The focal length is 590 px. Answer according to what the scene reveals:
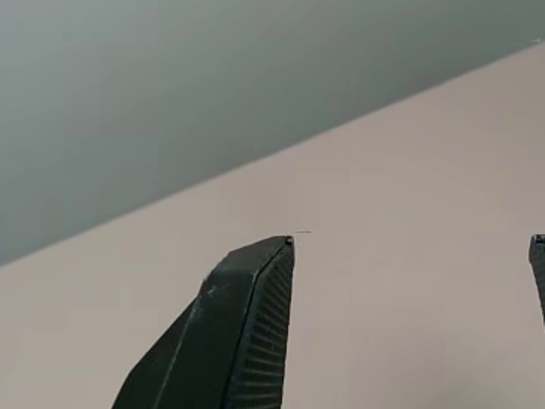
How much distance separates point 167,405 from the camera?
0.06 m

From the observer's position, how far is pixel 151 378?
0.219 feet

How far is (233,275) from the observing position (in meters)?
0.08

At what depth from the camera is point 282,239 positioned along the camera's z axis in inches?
3.75

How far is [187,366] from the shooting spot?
66mm
